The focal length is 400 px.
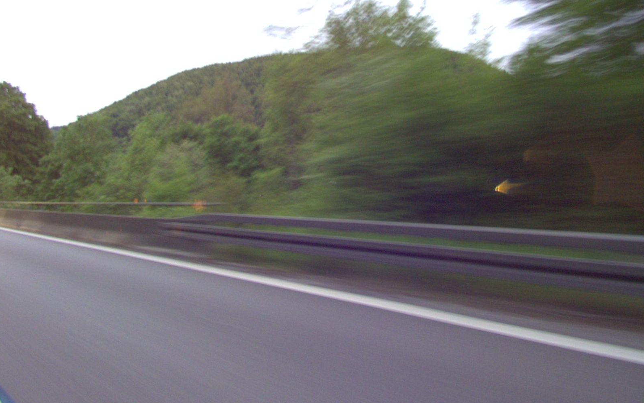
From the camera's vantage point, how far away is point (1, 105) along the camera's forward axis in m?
52.2

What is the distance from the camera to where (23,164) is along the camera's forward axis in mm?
55504

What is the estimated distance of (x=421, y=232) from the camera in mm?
5681

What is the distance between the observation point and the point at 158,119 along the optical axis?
5012 cm

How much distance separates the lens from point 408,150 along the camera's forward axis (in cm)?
887

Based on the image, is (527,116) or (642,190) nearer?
(527,116)

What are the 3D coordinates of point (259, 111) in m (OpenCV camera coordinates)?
(-9.15, -12.82, 58.42)

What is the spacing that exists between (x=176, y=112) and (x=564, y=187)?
54.2 metres

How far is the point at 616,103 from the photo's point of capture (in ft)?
23.5

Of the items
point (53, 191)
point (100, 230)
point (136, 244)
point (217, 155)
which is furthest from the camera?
point (53, 191)

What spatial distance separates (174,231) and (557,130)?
834 cm

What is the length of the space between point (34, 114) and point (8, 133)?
421cm

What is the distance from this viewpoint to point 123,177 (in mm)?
40713

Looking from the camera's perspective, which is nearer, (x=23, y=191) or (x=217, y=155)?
(x=217, y=155)

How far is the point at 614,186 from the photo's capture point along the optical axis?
24.6ft

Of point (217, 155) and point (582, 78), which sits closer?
point (582, 78)

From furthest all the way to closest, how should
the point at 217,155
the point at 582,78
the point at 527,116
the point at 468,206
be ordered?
the point at 217,155, the point at 468,206, the point at 527,116, the point at 582,78

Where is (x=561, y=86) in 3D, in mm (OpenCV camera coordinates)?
(4493, -2096, 7647)

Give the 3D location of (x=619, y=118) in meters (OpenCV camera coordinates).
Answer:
(5.30, -1.43, 7.31)

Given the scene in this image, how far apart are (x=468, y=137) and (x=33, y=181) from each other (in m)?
64.6

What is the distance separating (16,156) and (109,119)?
20151 mm

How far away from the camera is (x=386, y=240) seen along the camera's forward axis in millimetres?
6678

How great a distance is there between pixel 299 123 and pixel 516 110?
130 feet
